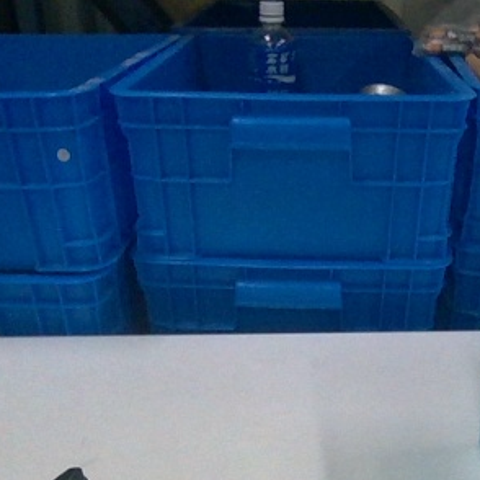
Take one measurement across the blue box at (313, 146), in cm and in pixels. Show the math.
Real span: about 28.4 cm
Opposite edges: (131, 146), (456, 146)
Span in pixels = 456 - 131 = 325 px
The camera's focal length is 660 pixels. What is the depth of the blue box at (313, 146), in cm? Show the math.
Distance from the camera = focal length * real span / span in pixels = 660 * 28.4 / 325 = 57.7 cm
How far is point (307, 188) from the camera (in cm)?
59.3
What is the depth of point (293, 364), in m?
0.571
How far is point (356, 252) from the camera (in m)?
0.627
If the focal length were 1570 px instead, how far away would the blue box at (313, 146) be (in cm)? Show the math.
Distance from the camera = focal length * real span / span in pixels = 1570 * 28.4 / 325 = 137.2 cm
